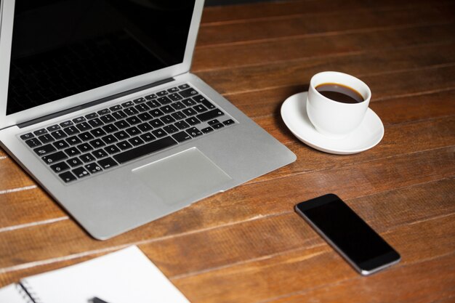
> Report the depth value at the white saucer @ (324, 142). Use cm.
The depth is 136.1 cm.
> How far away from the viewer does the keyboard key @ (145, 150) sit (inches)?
Somewhere near 50.9 in.
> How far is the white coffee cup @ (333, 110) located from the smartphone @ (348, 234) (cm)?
About 18.9 cm apart.
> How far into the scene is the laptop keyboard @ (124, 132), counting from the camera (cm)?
Close to 130.8 cm.
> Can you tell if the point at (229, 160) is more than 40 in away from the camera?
yes
